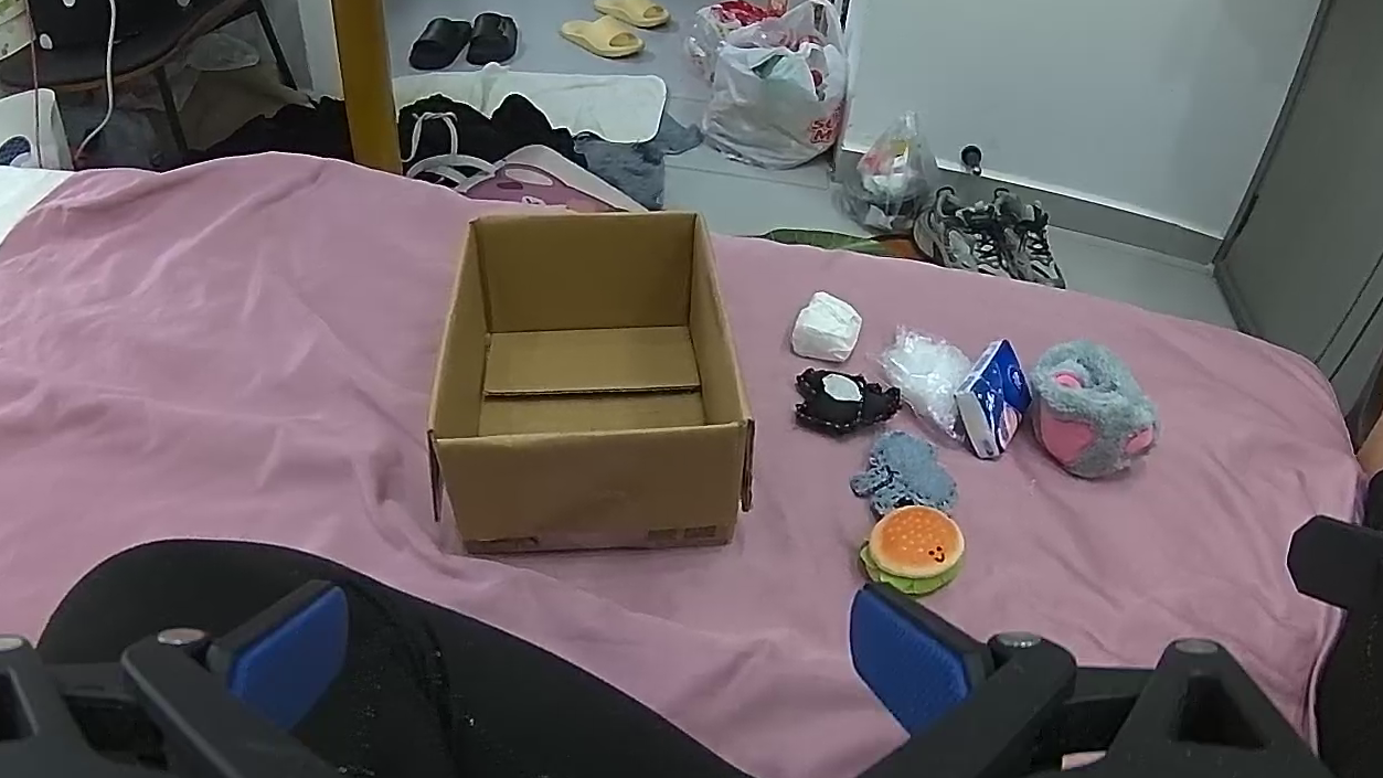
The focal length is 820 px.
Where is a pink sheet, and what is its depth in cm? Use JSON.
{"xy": [170, 344], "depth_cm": 56.3}
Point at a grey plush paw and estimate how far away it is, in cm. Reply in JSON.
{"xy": [1094, 411], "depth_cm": 45.6}
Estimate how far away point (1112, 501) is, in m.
0.470
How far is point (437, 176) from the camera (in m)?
1.387
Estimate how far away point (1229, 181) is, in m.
1.312
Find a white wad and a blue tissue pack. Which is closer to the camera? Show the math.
White wad: pixel (827, 324), depth ≈ 55.2 cm
Blue tissue pack: pixel (995, 396), depth ≈ 49.0 cm
Compare the depths: 49.0 < 55.2
Answer: blue tissue pack
